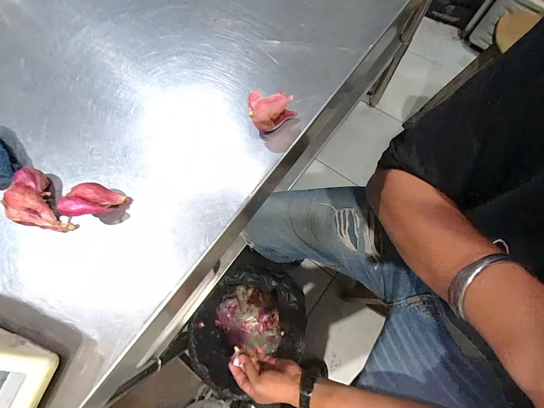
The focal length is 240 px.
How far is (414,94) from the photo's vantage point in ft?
3.96

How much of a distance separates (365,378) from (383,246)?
236 millimetres

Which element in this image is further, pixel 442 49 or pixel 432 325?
pixel 442 49

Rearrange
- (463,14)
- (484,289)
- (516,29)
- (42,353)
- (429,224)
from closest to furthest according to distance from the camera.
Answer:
(42,353)
(484,289)
(429,224)
(516,29)
(463,14)

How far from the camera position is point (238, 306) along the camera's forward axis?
79.5cm

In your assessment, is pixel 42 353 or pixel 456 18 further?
pixel 456 18

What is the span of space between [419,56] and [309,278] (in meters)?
1.25

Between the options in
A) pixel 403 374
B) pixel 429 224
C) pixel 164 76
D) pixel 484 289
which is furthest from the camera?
pixel 164 76

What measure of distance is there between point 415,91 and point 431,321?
1173 mm

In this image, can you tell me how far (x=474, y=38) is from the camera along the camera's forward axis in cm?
118.1

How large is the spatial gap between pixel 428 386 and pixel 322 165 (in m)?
0.88

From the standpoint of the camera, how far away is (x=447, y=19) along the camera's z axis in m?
1.21

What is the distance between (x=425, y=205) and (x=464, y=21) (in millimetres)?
1498

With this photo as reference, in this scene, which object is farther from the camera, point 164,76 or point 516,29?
point 516,29

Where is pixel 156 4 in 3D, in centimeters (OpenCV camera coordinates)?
(-19.6, -33.8, 41.3)

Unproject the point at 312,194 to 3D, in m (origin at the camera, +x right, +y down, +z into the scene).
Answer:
(0.085, -0.020, 0.506)

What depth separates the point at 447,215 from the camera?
0.24 metres

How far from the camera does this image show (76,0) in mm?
417

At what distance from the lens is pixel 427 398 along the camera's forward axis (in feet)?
1.24

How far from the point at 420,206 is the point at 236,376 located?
48.4cm

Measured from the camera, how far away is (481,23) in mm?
1116

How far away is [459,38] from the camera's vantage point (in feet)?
4.07

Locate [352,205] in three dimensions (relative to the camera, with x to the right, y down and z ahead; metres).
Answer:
(0.156, 0.003, 0.477)
